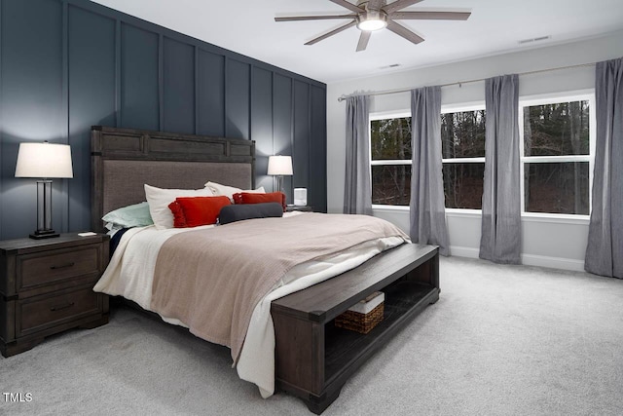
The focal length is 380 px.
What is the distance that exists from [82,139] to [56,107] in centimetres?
31

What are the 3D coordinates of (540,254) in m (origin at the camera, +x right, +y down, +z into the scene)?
(2.81, 0.57, 4.66)

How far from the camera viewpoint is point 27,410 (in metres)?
1.84

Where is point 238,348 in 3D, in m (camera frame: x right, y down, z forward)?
(-0.38, 0.72, 1.94)

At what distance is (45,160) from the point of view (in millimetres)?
2742

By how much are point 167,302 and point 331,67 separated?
413cm

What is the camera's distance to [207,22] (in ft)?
12.6

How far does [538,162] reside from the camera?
4.74 metres

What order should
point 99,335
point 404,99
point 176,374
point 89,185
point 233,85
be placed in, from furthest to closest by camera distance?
point 404,99 → point 233,85 → point 89,185 → point 99,335 → point 176,374

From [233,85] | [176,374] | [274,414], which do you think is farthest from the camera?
[233,85]

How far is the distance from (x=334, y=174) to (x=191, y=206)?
3477 millimetres

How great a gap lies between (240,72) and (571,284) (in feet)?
14.6

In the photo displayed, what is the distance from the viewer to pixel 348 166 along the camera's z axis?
6070 mm

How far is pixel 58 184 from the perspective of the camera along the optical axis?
3203 mm

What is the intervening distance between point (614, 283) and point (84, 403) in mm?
4726

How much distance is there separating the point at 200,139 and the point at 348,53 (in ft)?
7.12

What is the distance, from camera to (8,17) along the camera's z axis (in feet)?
9.48

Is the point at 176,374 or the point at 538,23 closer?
the point at 176,374

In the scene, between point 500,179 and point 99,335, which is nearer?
point 99,335

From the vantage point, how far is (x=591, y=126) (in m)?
4.39

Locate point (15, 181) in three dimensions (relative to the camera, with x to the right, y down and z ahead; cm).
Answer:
(-231, -20, 296)

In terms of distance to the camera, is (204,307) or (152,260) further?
(152,260)

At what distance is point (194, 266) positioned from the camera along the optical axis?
2416 millimetres
